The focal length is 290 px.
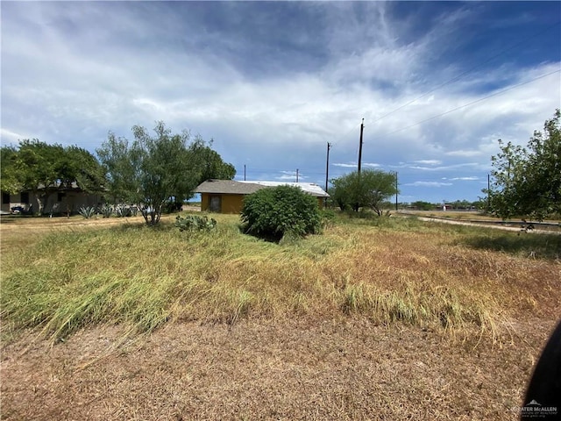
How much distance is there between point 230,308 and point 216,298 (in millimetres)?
329

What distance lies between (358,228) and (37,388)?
50.0 ft

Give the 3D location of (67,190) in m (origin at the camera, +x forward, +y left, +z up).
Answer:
(26.78, 19.68, 1.82)

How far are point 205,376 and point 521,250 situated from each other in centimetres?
1015

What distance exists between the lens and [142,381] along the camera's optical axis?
2617mm

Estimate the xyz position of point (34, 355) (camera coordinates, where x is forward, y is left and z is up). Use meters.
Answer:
(3.10, 2.63, -1.55)

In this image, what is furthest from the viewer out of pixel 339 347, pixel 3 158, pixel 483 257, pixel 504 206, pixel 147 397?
pixel 3 158

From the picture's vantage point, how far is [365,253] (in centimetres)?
781

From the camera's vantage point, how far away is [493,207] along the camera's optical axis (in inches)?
419

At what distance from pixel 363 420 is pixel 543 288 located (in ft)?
16.5

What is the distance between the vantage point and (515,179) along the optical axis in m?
10.0

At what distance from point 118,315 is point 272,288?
2.17 metres

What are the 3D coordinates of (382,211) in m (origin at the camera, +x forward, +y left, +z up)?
(32.09, -11.29, -0.15)

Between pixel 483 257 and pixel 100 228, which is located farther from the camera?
pixel 100 228

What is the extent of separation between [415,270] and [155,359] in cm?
514

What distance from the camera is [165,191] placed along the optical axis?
13.4 m

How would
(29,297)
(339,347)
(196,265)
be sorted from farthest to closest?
(196,265) → (29,297) → (339,347)

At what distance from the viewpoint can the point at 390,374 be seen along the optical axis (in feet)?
8.95

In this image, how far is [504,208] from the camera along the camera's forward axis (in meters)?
10.3

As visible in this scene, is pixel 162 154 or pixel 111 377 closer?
pixel 111 377

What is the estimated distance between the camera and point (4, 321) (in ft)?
12.3

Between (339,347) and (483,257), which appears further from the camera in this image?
(483,257)

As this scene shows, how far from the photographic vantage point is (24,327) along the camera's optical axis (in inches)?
143
